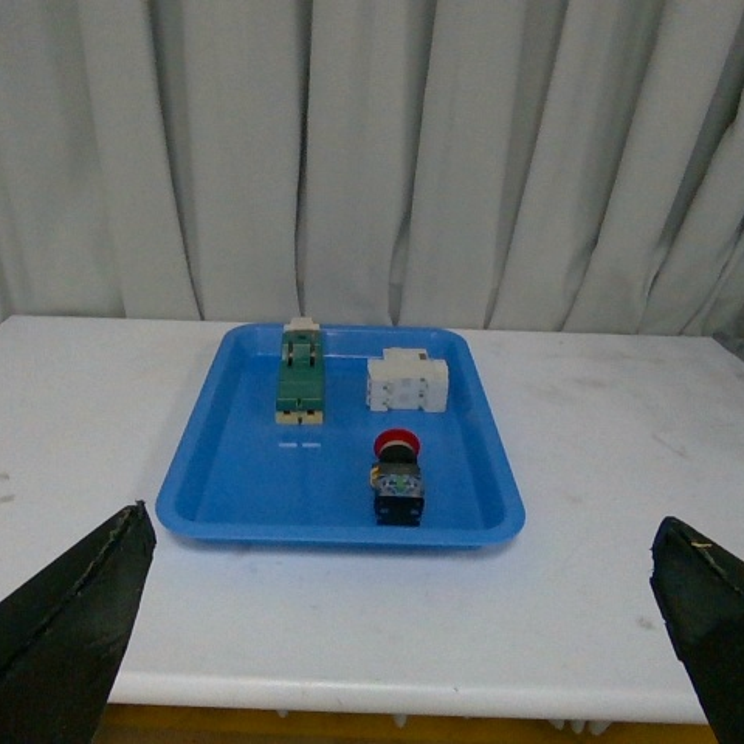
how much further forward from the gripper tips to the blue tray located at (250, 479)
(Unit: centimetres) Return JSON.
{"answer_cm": 32.3}
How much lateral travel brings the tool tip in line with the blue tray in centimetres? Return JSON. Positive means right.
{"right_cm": -8.0}
